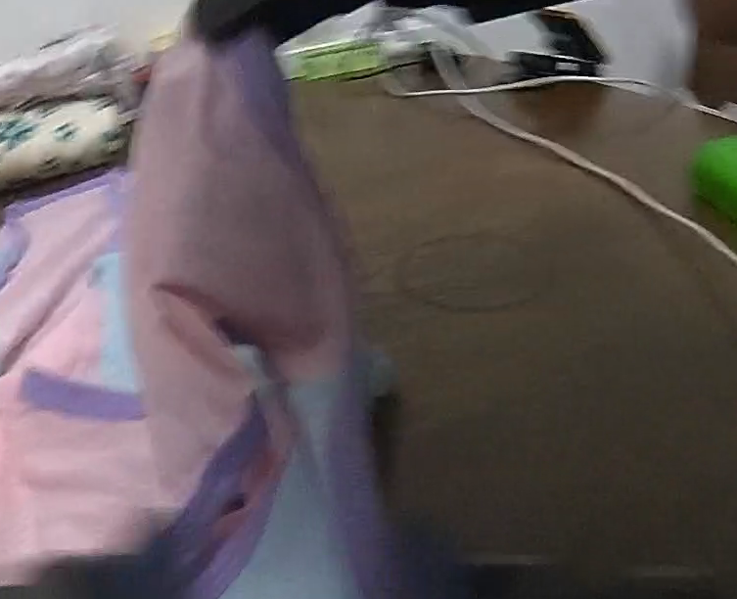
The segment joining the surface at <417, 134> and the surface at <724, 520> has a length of 15.7 in.
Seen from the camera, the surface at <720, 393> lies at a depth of 9.9 in.
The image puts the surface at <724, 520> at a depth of 7.9 in.
